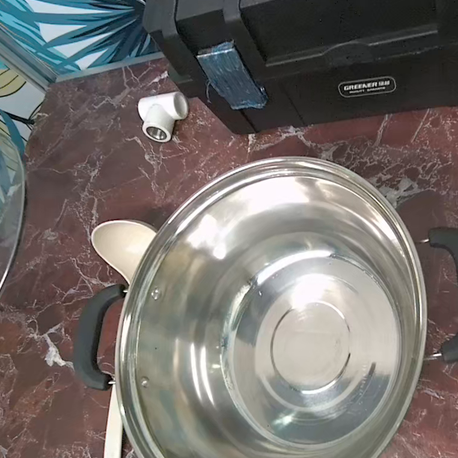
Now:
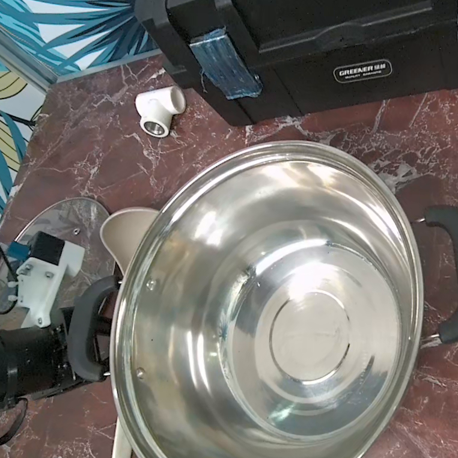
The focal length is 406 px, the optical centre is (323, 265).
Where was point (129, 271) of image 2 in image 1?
[134, 282]
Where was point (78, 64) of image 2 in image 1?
[78, 64]
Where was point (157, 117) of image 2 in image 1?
[159, 122]
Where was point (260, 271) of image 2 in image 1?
[262, 281]
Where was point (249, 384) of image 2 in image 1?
[250, 393]
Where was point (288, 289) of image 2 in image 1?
[289, 299]
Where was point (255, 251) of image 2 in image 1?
[257, 262]
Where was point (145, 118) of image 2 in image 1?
[147, 123]
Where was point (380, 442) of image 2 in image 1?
[382, 454]
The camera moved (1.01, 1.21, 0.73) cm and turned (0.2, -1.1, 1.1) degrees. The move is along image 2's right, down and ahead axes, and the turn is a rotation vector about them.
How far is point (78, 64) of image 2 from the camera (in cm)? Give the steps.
Same point in image 1: (78, 64)
Lens distortion: small, but non-square pixels can throw off triangulation
Depth by eye ≈ 75.3 cm
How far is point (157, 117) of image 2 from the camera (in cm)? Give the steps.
Same point in image 1: (159, 122)
Lens distortion: small, but non-square pixels can throw off triangulation
Depth by eye ≈ 56.0 cm
